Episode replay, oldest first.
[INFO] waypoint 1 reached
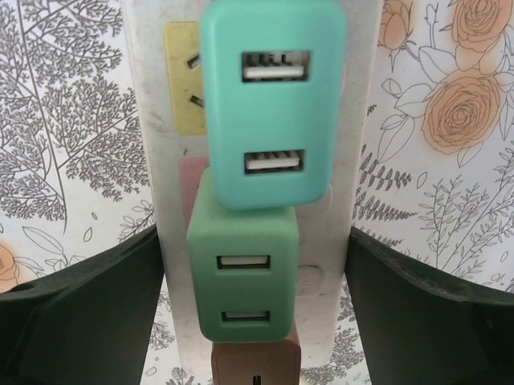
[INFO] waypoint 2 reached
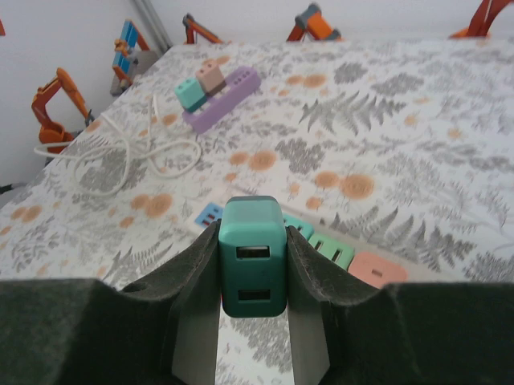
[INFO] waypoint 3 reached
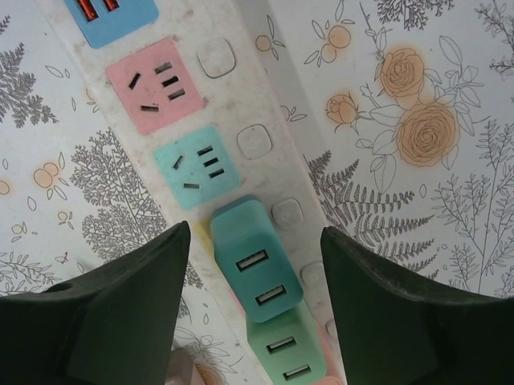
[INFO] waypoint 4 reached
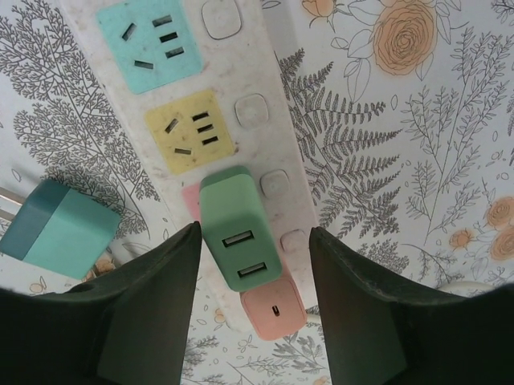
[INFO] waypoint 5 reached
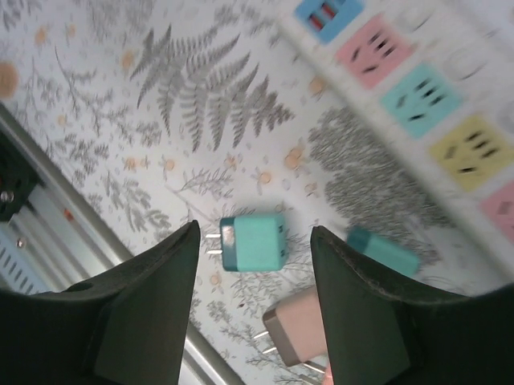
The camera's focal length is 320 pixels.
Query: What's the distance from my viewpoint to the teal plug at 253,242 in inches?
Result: 9.0 inches
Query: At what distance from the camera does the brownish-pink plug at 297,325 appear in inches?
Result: 8.6 inches
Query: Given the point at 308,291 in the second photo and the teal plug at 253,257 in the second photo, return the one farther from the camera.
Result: the teal plug at 253,257 in the second photo
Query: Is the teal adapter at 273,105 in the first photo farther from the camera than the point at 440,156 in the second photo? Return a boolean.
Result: false
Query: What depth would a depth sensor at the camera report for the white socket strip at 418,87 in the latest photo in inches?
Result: 7.4 inches
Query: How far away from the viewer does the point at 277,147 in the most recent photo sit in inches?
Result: 9.7 inches
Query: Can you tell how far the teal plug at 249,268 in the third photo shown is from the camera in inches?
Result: 4.8 inches
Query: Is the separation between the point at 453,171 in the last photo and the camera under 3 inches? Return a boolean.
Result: false
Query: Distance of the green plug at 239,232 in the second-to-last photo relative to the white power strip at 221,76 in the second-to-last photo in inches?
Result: 2.8 inches
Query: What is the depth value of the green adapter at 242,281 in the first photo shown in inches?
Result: 3.1 inches
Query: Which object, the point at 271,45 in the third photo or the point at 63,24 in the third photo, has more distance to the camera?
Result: the point at 271,45 in the third photo
